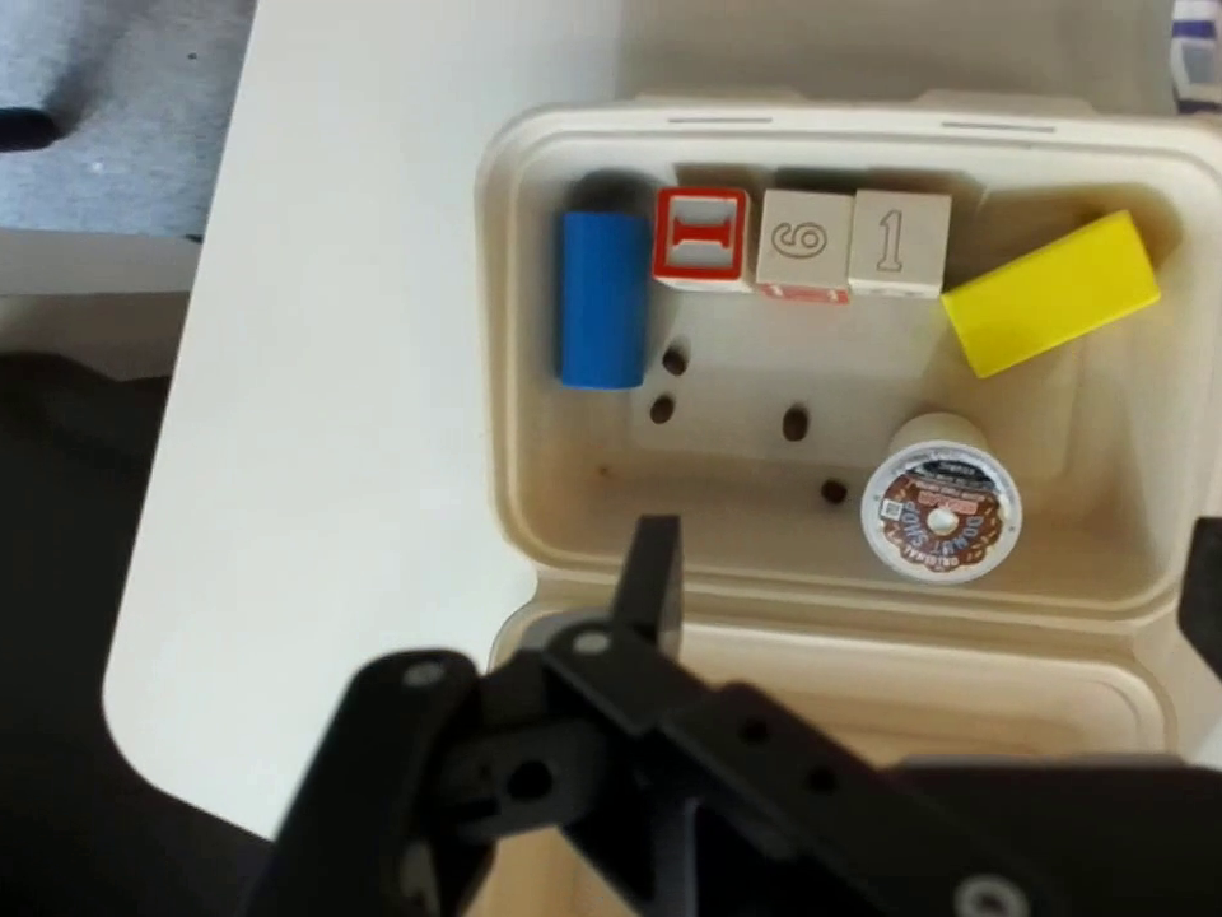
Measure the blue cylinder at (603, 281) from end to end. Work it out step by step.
Actual size ~ 6.1 cm
Edges: (597, 389), (607, 212)
Apparent size = sqrt((607 - 597)**2 + (389 - 212)**2) = 177 px
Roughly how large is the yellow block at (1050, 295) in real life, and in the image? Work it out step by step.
Actual size ~ 6.1 cm
Edges: (959, 337), (1145, 252)
Apparent size = sqrt((1145 - 959)**2 + (337 - 252)**2) = 205 px
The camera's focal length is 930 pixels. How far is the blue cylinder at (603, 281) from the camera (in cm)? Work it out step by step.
Distance = focal length * actual size / apparent size = 930 * 6.1 / 177 = 32.1 cm
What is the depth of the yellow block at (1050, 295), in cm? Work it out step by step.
Distance = focal length * actual size / apparent size = 930 * 6.1 / 205 = 27.7 cm
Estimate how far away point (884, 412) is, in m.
0.340
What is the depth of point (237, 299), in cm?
37.4
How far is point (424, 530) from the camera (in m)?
0.383
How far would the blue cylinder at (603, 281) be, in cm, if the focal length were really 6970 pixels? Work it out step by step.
Distance = focal length * actual size / apparent size = 6970 * 6.1 / 177 = 240.2 cm
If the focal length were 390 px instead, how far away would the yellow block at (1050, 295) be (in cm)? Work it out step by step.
Distance = focal length * actual size / apparent size = 390 * 6.1 / 205 = 11.6 cm
